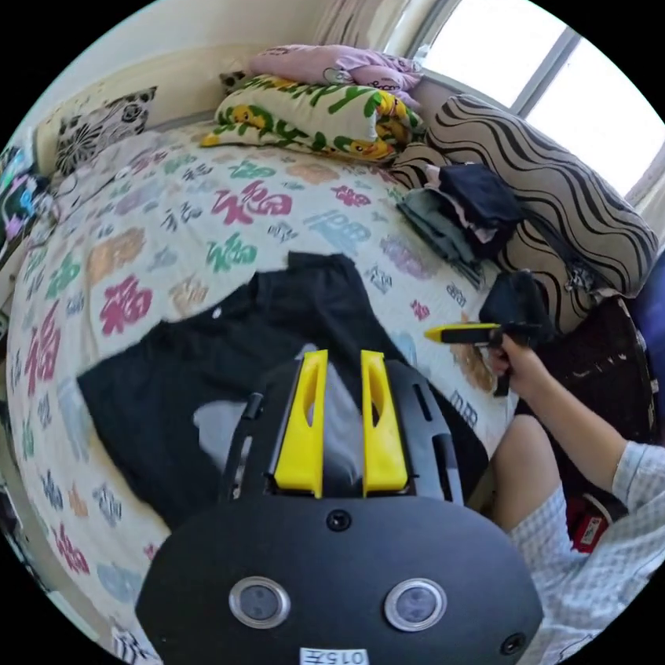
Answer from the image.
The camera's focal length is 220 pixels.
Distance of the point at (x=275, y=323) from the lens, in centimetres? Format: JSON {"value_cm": 45.5}
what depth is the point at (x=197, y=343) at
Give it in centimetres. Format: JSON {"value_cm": 39.8}
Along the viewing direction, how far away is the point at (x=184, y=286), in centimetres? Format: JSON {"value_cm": 45.3}
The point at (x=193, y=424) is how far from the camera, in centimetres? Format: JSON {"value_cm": 33.8}
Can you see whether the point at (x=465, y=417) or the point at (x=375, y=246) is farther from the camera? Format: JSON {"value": "point at (x=375, y=246)"}
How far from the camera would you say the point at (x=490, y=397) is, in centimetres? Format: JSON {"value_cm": 50.3}
